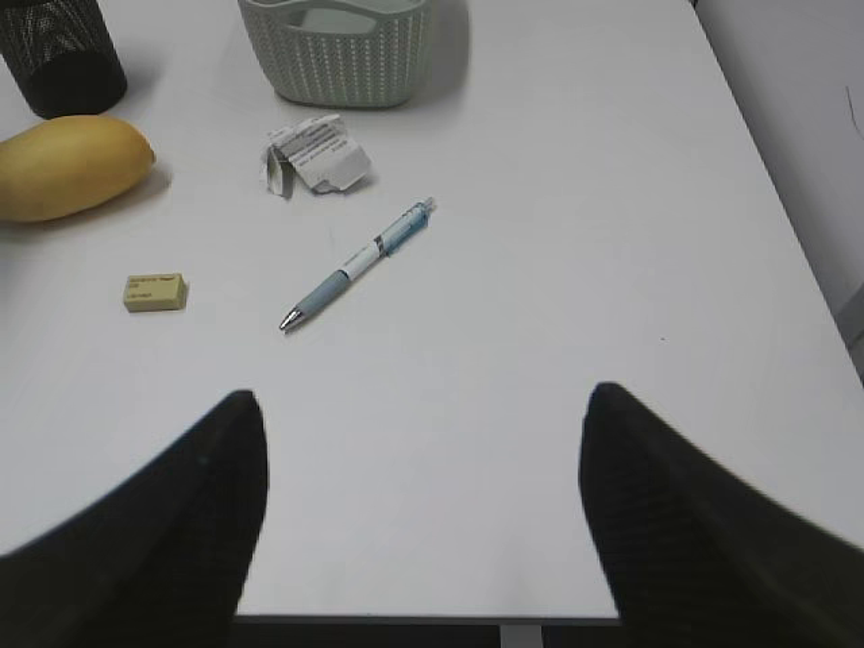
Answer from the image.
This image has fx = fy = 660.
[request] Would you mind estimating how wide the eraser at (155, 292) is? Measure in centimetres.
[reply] 2.3
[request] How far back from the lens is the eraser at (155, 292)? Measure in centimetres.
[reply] 40.3
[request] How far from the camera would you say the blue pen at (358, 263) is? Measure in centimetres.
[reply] 42.4
